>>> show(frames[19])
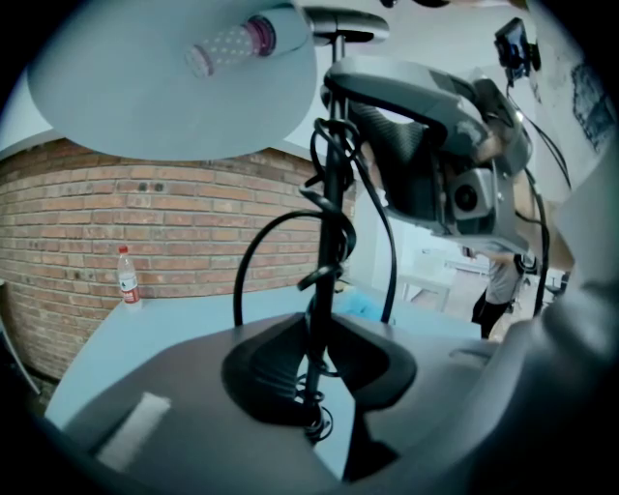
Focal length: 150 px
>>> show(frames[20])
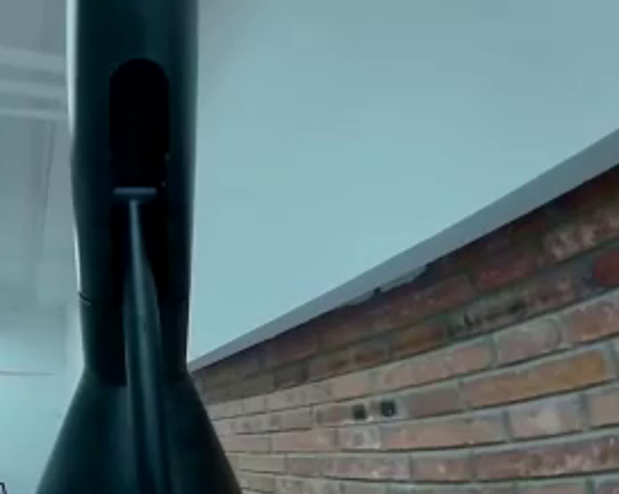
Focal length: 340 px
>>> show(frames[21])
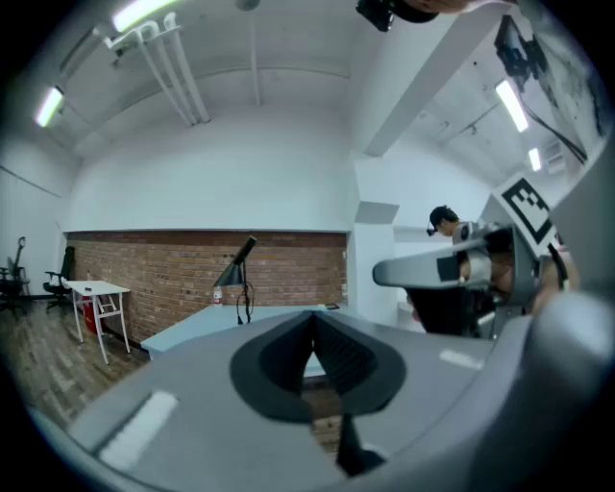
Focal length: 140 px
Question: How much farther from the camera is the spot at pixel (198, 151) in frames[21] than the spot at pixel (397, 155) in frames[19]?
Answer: 1.06 meters

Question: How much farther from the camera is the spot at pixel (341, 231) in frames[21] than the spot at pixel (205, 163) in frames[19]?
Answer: 0.79 meters

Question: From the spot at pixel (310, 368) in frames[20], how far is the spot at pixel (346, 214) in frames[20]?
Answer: around 0.38 meters

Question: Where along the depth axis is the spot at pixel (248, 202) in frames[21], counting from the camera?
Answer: around 1.16 meters

